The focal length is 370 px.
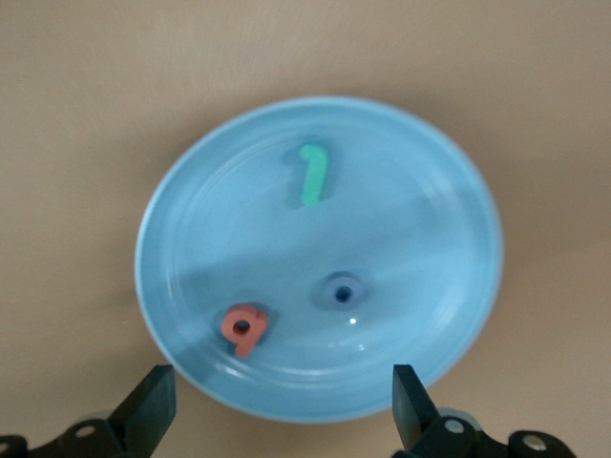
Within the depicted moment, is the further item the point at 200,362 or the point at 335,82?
the point at 200,362

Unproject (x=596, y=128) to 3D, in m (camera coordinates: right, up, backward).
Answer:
(0.164, 0.060, -0.209)

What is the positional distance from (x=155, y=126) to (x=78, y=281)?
10.4 cm

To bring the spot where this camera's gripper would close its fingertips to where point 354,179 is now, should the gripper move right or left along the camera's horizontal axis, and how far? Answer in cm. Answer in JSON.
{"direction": "right", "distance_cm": 3.5}

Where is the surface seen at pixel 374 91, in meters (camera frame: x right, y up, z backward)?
(0.034, 0.074, -0.192)

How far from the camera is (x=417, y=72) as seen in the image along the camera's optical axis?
7.50 inches

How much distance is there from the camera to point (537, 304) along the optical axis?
25.1 cm

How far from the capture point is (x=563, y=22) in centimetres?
18.8

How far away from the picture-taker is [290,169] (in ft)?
0.646

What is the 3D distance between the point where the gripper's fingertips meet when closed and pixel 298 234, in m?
0.078

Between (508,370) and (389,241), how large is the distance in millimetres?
148

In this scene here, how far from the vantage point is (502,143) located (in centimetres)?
20.8

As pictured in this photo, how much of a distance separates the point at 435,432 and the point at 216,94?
17.2 centimetres

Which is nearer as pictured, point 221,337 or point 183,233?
point 183,233

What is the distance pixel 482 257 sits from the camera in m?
0.209

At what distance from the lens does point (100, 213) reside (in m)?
0.203

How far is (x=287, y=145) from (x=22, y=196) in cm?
14.5

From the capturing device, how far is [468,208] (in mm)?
199

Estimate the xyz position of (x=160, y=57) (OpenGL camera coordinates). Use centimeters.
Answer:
(-7.2, 8.5, -17.8)

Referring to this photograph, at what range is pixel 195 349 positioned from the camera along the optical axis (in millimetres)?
222

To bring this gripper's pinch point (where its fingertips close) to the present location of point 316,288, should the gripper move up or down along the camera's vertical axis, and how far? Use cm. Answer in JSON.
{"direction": "up", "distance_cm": 2.9}

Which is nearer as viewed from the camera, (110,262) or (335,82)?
(335,82)

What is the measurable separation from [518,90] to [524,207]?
69 millimetres

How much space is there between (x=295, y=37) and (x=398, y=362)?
200 mm

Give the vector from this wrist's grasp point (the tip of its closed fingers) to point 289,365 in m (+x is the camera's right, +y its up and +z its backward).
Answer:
(-0.002, -0.024, -0.075)
